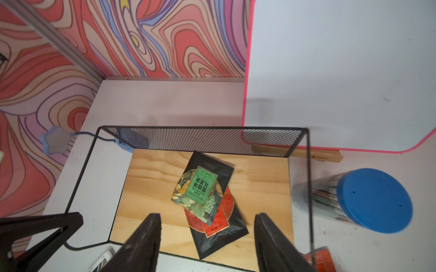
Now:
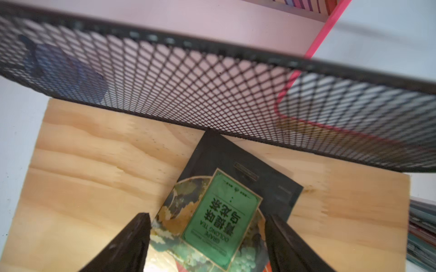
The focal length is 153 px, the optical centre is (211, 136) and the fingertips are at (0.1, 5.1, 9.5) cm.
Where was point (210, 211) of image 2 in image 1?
[195, 183]
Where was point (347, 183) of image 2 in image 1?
[257, 165]
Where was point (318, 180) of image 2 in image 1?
[244, 166]
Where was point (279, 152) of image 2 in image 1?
[225, 156]
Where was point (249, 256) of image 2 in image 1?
[212, 199]
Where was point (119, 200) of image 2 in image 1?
[160, 185]
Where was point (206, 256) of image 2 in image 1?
[195, 201]
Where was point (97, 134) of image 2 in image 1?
[151, 160]
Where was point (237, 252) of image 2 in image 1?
[207, 198]
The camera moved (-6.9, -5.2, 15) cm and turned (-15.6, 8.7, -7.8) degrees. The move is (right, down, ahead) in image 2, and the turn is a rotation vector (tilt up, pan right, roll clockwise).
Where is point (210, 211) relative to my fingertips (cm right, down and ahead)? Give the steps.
In image 1: (195, 183)
Lens distortion: small
Without the rotation = (195, 183) rotated by (15.6, -8.7, 7.8) degrees = (169, 137)
Parallax in y = 137 − 211 = -74 px
Pixels from centre = 137 − 136 = 1 px
Depth = (focal length × move down − pixels from centre × move ahead) ÷ parallax = (153 × (-5.2) − 1 × 15) ÷ (-74) = (-795.6 − 15) ÷ (-74) = -810.6 ÷ (-74) = 11.0 cm
Right of the camera ≈ -0.1 cm
Down from the camera ≈ 5.1 cm
Offset = (right, down, depth) − fingertips = (-0.1, 5.1, 11.0) − (0.1, 5.1, 9.5) = (-0.2, 0.0, 1.5) cm
Between the fingers? maybe
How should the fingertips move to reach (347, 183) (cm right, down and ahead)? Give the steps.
In image 1: (257, 165)
Lens distortion: small
Without the rotation = (257, 165) rotated by (15.6, -8.7, 7.8) degrees = (231, 127)
Parallax in x = 231 − 347 = -116 px
Pixels from centre = 231 − 211 = 20 px
Depth = (focal length × move right − pixels from centre × move ahead) ÷ parallax = (153 × (-6.9) − 20 × 15) ÷ (-116) = (-1055.7 − 300) ÷ (-116) = -1355.7 ÷ (-116) = 11.7 cm
Right of the camera ≈ 10.4 cm
Down from the camera ≈ 3.4 cm
Offset = (right, down, depth) − fingertips = (10.4, 3.4, 11.7) − (0.1, 5.1, 9.5) = (10.3, -1.7, 2.2) cm
Between the fingers? no
